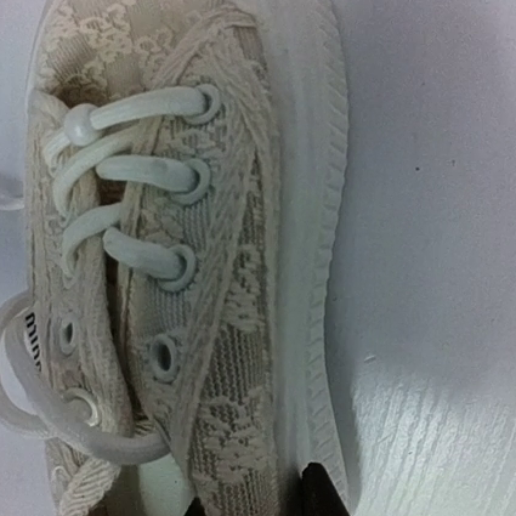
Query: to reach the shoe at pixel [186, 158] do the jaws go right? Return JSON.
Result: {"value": false}
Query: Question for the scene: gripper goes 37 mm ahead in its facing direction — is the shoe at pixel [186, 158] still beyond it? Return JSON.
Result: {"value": false}
